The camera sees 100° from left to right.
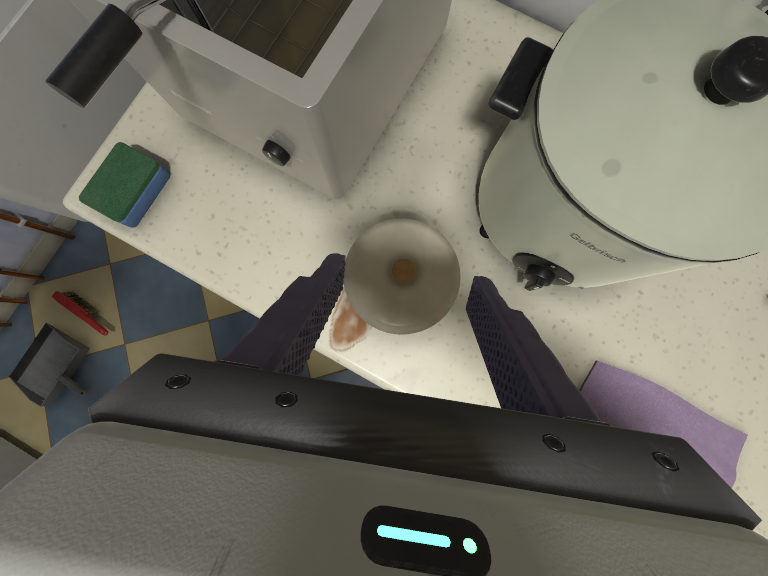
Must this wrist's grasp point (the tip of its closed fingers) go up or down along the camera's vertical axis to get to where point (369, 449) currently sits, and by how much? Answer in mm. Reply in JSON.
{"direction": "down", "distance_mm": 34}

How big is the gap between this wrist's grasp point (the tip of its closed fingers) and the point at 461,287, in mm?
250

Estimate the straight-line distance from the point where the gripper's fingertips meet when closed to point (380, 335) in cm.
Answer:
23.5

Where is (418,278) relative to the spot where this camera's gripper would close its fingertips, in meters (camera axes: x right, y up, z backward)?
(0.017, 0.005, -0.085)

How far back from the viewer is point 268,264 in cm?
44.3

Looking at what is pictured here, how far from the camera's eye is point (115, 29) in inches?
8.74

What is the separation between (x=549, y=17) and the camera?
491 mm

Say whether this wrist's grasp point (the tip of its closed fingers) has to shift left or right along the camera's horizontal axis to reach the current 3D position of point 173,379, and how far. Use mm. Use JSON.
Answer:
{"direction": "left", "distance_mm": 61}

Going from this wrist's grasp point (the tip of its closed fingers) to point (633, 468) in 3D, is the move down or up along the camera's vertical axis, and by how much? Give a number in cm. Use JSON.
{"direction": "down", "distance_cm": 4.1}

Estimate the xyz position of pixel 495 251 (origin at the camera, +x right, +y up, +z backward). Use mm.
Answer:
(154, 50, -448)

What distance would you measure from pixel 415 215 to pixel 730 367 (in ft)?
1.521

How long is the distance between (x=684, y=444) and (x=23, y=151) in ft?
3.173

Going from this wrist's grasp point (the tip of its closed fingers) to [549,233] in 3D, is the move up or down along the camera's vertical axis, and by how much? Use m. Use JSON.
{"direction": "up", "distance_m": 0.049}

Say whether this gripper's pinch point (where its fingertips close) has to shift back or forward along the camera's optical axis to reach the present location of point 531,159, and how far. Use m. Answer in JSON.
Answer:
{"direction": "forward", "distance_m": 0.075}

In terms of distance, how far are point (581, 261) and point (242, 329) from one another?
1261 mm

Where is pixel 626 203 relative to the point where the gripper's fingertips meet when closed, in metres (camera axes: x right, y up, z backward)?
(0.172, 0.061, -0.041)

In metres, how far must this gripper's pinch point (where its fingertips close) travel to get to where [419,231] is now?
0.108

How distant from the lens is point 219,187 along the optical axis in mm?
457

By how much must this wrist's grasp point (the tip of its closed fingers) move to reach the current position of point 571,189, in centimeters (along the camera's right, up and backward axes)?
(13.3, 7.4, -4.8)

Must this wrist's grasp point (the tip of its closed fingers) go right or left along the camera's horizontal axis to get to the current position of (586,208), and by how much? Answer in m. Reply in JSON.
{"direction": "right", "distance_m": 0.144}
